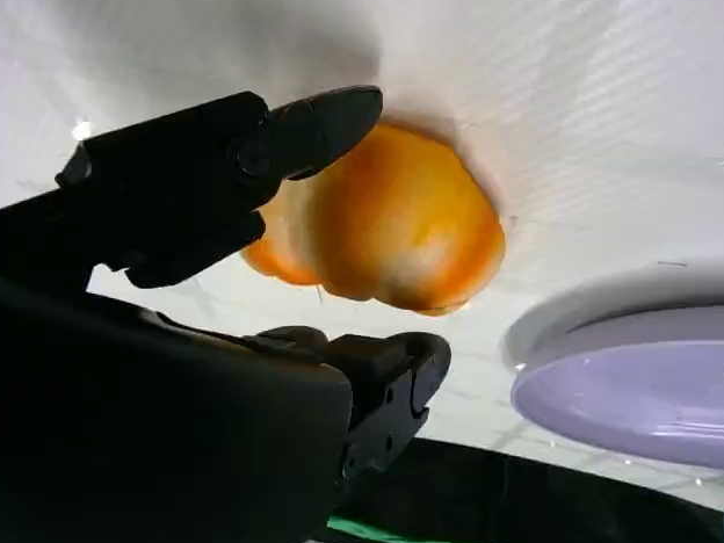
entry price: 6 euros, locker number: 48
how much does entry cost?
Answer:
6 euros
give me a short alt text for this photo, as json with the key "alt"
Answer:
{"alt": "black gripper fingers above a golden bread-like item on a white surface, with a pale purple dish nearby"}
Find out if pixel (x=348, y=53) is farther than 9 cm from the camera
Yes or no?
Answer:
yes
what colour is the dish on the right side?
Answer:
it's a light purple.
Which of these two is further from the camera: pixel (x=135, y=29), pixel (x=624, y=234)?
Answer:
Pixel (x=624, y=234) is the more distant one.
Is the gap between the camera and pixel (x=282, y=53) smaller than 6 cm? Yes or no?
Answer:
no
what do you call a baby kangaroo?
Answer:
a joey
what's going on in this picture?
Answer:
a black robot gripper is reaching over a shiny orange-brown item that looks like a bread roll, with a lavender dish off to the right on a white surface.
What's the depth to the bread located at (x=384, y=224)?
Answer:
That's 13.6 cm.
